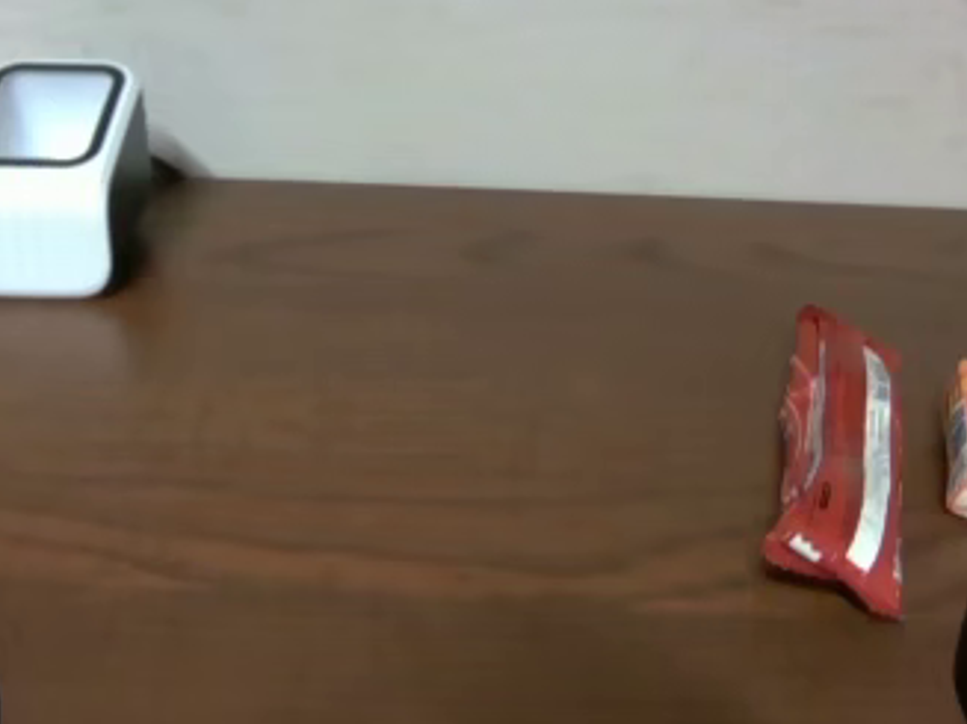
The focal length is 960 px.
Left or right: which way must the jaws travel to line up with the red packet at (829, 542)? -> right
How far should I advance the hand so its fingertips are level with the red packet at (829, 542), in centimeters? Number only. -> 19.1
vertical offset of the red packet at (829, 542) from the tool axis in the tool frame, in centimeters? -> 12.5 down
